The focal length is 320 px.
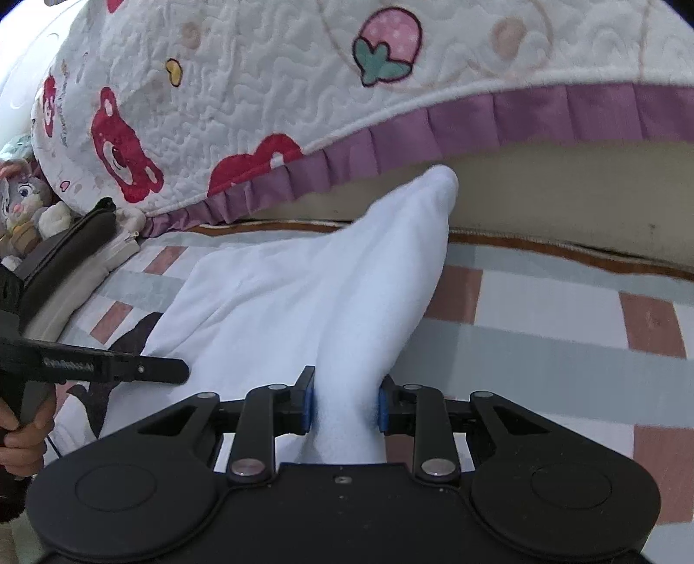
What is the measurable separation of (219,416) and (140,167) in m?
0.57

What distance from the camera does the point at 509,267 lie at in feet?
0.88

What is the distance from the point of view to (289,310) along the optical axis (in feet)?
0.74

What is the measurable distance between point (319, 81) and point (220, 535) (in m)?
0.32

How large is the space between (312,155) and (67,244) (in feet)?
1.45

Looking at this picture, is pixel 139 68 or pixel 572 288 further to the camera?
pixel 139 68

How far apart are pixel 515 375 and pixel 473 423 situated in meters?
0.14

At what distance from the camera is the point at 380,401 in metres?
0.11

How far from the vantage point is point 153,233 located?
0.53m

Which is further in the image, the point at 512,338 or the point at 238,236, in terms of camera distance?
the point at 238,236

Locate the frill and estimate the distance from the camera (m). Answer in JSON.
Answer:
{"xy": [521, 117], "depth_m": 0.190}

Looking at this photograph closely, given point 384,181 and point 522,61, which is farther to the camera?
point 384,181

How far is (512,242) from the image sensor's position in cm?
28.7

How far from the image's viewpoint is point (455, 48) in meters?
0.18

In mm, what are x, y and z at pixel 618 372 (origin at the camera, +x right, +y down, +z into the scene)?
(198, 53, 170)

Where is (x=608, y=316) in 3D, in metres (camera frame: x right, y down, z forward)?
(0.216, 0.015, 0.201)

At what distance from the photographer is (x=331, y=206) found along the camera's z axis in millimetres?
365

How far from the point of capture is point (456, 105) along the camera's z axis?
21.3 centimetres
